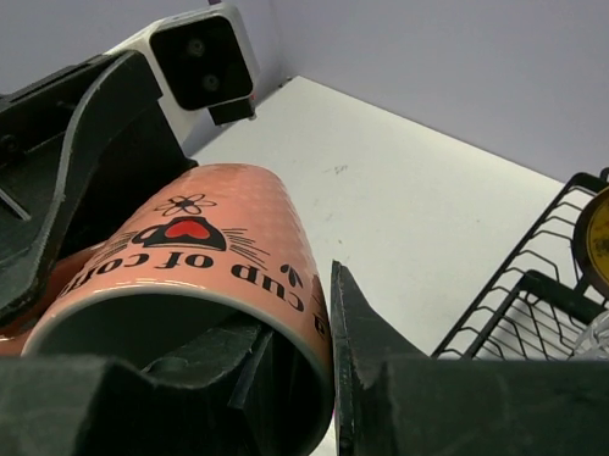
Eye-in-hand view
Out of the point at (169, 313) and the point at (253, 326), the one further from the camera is the point at (169, 313).
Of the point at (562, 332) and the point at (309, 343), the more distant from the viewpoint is the point at (562, 332).
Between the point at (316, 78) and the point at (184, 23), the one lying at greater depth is the point at (316, 78).
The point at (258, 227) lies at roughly 12.3 cm from the camera.
